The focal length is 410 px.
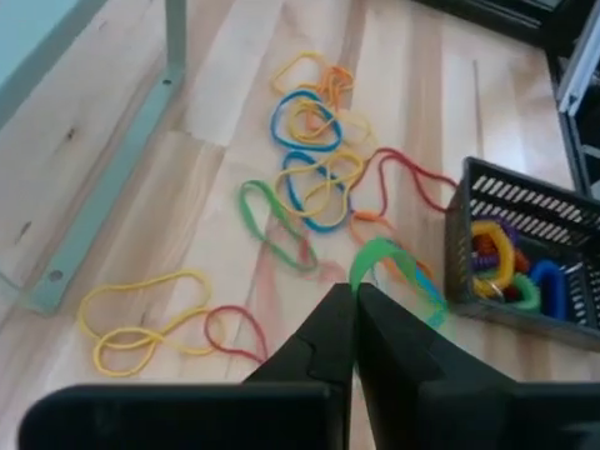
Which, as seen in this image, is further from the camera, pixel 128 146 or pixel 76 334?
pixel 128 146

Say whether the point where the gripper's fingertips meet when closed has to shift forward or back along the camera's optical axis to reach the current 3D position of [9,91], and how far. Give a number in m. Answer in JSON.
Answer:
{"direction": "forward", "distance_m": 0.026}

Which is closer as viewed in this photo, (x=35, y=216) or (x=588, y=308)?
(x=35, y=216)

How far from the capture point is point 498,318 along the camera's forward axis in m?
0.262

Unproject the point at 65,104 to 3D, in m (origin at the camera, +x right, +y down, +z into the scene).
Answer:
(-0.168, -0.086, 0.297)

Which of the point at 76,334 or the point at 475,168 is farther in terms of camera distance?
the point at 475,168

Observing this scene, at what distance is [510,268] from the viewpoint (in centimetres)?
27.3

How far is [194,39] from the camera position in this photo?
0.360m

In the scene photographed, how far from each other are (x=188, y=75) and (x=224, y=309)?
200 millimetres

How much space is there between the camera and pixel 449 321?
0.906ft

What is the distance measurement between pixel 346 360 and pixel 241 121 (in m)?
0.286

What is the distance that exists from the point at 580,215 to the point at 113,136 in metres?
0.353

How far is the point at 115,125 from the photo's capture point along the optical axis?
0.297 m

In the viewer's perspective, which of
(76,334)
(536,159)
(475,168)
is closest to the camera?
(76,334)

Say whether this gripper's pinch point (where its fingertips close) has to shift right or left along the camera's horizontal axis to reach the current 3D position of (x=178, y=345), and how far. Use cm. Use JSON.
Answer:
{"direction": "left", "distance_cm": 8.4}

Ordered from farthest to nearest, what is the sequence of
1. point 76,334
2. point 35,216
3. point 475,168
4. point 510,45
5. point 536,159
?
point 510,45 → point 536,159 → point 475,168 → point 35,216 → point 76,334

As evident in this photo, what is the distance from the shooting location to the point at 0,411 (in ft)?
0.658

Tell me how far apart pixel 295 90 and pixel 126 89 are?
0.135 metres

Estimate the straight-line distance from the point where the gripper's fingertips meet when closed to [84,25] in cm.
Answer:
15.1

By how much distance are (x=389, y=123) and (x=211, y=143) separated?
159 mm

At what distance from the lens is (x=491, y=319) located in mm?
270

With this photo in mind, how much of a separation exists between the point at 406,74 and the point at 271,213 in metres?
0.223

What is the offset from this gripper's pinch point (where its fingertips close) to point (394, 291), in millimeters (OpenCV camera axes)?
(51, 27, 170)

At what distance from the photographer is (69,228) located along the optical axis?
25.2cm

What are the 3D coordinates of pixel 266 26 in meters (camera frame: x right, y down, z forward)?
(-0.031, -0.190, 0.391)

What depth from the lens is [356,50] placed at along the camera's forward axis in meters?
0.404

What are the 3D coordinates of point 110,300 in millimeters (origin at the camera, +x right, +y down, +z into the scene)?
(-109, 44, 237)
